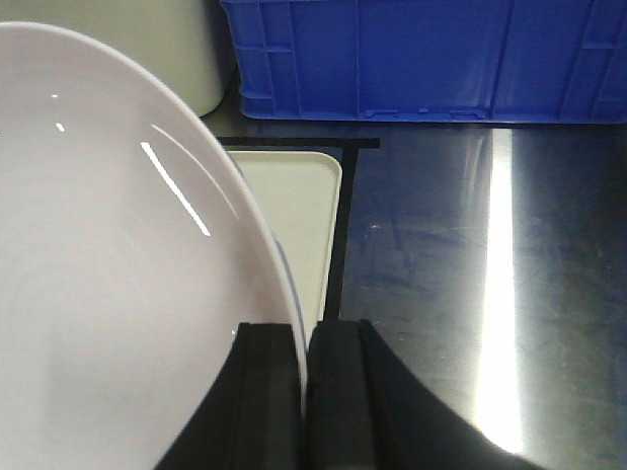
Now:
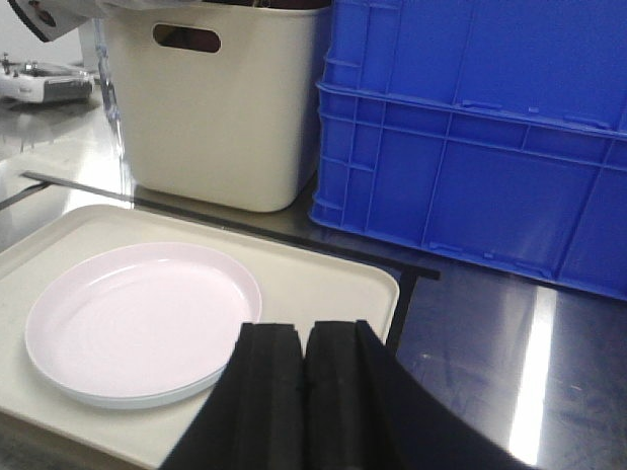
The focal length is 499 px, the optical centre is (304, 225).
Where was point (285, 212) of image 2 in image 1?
[216, 113]
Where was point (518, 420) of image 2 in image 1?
[464, 264]
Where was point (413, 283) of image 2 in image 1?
[355, 156]
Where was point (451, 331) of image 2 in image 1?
[396, 196]
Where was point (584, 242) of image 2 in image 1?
[513, 74]
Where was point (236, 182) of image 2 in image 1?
hidden
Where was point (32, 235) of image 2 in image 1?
out of view
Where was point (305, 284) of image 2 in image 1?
[250, 185]
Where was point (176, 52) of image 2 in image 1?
out of view
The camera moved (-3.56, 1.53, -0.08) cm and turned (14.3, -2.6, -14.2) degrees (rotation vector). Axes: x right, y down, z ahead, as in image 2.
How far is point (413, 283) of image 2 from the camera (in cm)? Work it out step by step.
Same point in image 1: (355, 156)
Lens distortion: small
With the camera's turn undone = (355, 156) rotated by (-14.3, 2.6, 14.2) degrees = (378, 298)
Parallax in x = 378 - 413 = -35 px
Pixels from centre = 378 - 304 = 74 px
Depth = (focal length · move right - pixels from centre · move ahead) / parallax = (499 · (-3.56) - 74 · (-0.08)) / (-35) = (-1776.44 - (-5.92)) / (-35) = -1770.52 / (-35) = 50.6 cm
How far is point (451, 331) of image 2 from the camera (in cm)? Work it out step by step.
Same point in image 1: (396, 196)
Lens distortion: small
With the camera's turn undone = (396, 196) rotated by (-14.3, 2.6, 14.2) degrees = (411, 348)
Parallax in x = 411 - 451 = -40 px
Pixels from centre = 411 - 304 = 107 px
Depth = (focal length · move right - pixels from centre · move ahead) / parallax = (499 · (-3.56) - 107 · (-0.08)) / (-40) = (-1776.44 - (-8.56)) / (-40) = -1767.88 / (-40) = 44.2 cm
